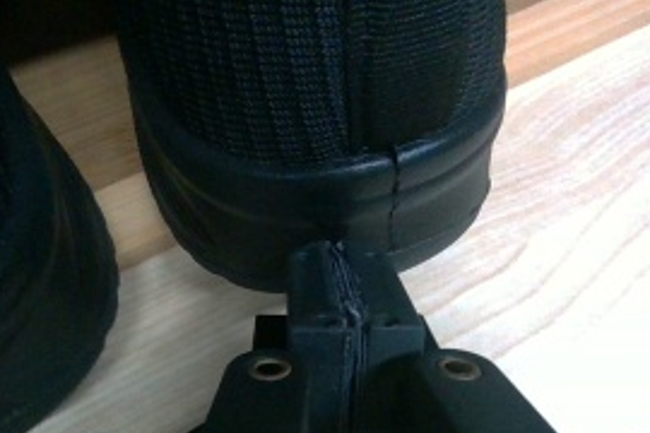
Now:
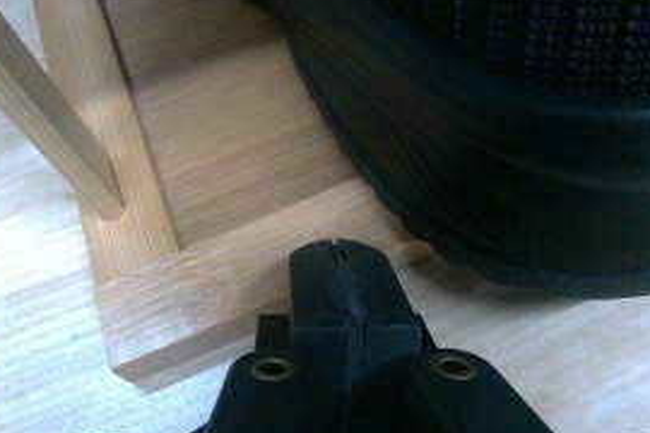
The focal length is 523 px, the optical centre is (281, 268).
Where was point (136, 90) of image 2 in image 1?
out of view
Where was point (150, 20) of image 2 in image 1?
out of view
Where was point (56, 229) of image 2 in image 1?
out of view
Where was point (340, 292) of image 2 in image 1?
on the gripper
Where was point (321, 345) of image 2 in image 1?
on the gripper
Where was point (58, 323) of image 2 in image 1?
out of view
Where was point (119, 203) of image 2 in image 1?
out of view
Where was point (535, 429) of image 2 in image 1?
on the gripper
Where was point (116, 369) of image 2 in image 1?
out of view
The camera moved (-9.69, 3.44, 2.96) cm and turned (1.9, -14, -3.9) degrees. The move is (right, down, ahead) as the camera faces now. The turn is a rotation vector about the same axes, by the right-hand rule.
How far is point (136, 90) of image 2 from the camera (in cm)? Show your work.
Match in image 1: out of view, so can't triangulate
Estimated depth ≈ 14.5 cm
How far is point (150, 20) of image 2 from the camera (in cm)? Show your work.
Match in image 1: out of view, so can't triangulate
Estimated depth ≈ 15.7 cm
